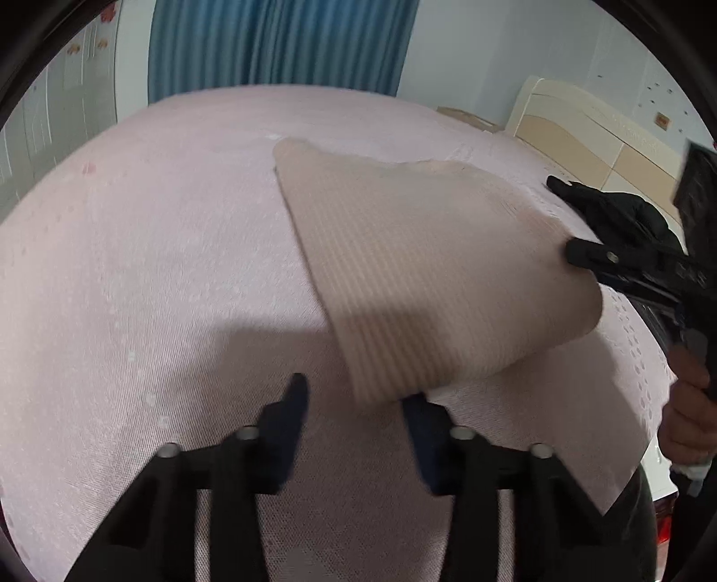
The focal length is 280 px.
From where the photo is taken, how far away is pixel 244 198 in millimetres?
244

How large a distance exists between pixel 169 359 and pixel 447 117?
1403 millimetres

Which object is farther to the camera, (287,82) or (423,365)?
(287,82)

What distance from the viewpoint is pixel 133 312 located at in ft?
0.469

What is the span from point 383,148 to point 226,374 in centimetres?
44.1

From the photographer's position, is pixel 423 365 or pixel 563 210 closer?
pixel 423 365

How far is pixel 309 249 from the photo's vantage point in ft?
0.611

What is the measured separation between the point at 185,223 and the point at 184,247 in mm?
38

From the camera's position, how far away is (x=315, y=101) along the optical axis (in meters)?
0.686

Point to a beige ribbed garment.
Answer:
(417,268)

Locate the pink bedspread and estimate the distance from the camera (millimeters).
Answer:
(157, 268), 170 millimeters

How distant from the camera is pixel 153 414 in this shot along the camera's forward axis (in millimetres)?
109

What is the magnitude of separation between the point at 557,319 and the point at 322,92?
1.174 m

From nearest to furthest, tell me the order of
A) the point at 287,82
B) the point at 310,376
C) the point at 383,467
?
the point at 383,467 < the point at 310,376 < the point at 287,82

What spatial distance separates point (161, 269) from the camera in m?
0.171

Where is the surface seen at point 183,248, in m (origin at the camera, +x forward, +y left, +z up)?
(0.187, 0.137, 0.050)

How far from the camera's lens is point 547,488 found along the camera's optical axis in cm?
4.7

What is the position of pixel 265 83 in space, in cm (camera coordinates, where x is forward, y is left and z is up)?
(131.7, 60.3, 153.9)

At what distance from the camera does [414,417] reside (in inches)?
3.47
